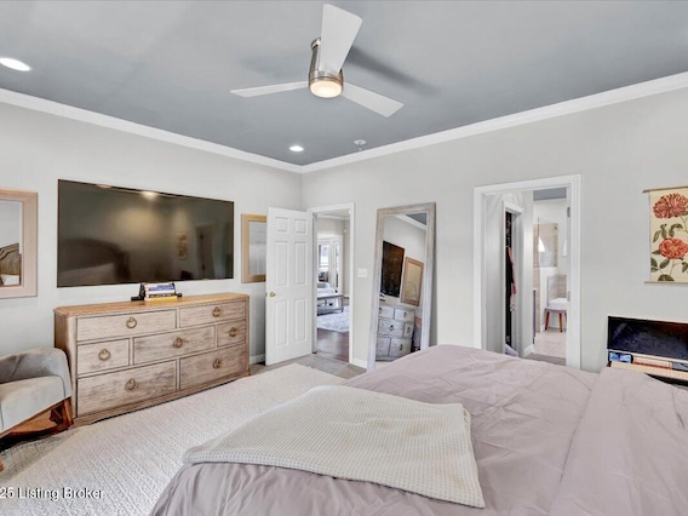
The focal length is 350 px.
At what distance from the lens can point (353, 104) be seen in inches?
119

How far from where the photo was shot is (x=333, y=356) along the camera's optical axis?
16.1ft

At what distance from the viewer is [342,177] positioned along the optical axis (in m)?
4.70

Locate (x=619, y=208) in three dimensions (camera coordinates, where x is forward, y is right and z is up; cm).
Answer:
(266, 219, 39)

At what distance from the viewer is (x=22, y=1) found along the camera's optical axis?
1.88 meters

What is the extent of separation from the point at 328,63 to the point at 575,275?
256 cm

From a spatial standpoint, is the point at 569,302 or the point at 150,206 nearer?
the point at 569,302

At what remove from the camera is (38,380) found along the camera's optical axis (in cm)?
261

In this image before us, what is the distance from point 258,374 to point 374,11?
374cm

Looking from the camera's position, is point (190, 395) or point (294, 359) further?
point (294, 359)

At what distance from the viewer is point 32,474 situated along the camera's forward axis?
2.28 meters

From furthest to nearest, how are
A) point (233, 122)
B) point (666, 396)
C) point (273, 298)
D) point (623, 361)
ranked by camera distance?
point (273, 298)
point (233, 122)
point (623, 361)
point (666, 396)

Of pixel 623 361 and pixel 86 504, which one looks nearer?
pixel 86 504

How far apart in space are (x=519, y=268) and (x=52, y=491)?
524cm

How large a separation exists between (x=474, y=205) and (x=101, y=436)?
3794mm

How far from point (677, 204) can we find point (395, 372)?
2.43 m

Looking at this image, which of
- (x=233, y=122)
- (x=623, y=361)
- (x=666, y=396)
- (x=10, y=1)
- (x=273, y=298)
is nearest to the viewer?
(x=666, y=396)

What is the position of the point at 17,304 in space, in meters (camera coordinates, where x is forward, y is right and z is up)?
(3.00, -2.73, -0.39)

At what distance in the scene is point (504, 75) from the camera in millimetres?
2488

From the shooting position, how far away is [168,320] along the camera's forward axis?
3398mm

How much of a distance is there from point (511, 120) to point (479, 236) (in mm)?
1126

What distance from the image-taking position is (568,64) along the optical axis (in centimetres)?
232

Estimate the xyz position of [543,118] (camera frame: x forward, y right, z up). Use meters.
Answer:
(3.02, 1.78, 1.25)
